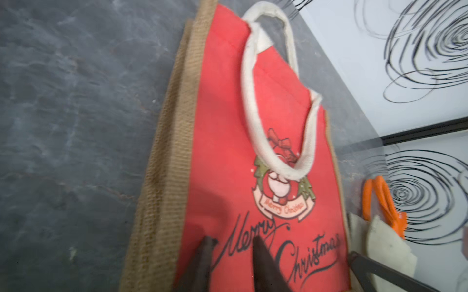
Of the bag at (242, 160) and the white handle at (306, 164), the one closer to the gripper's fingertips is the bag.
